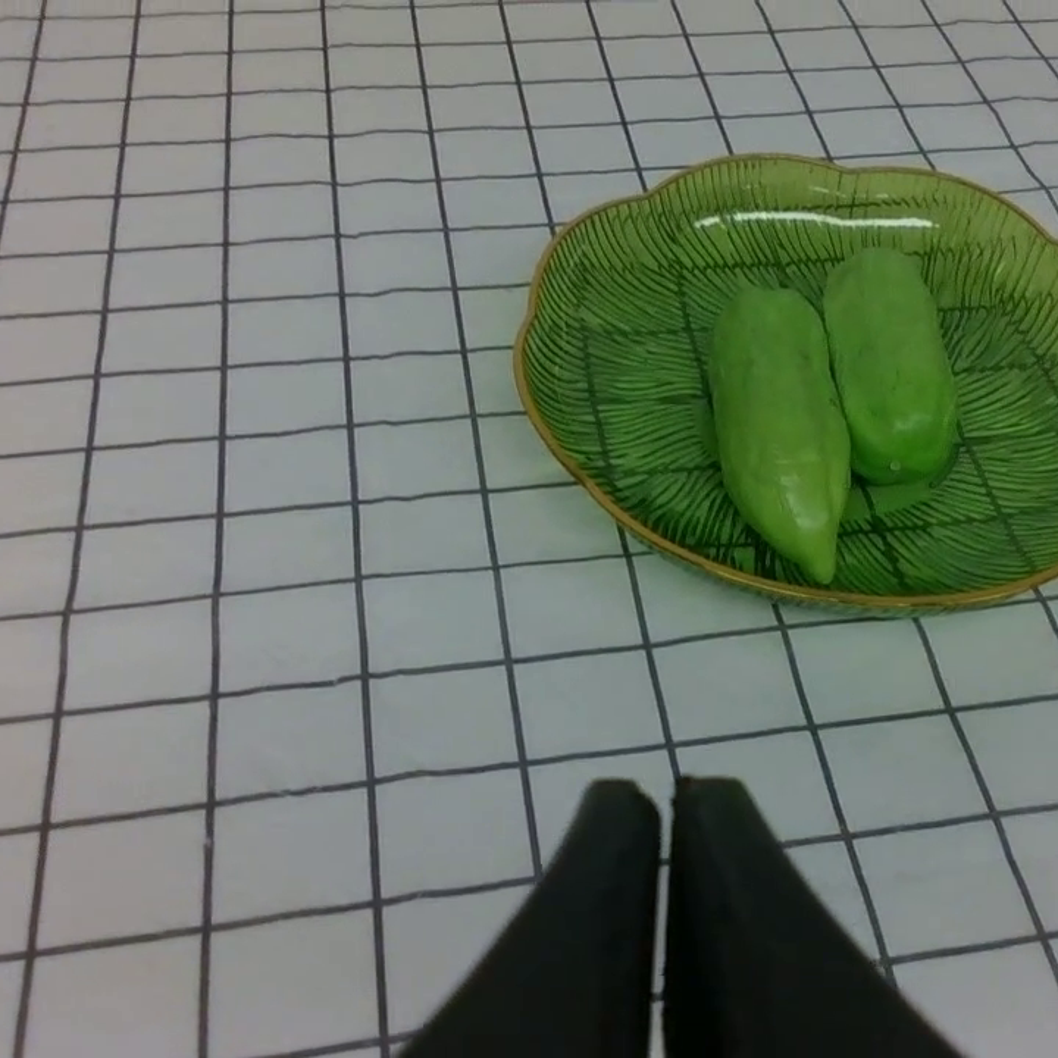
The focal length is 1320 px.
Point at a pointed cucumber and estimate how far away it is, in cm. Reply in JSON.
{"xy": [782, 435], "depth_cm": 45.7}
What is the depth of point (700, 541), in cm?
47.8
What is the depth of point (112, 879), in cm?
38.7
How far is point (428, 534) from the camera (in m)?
0.48
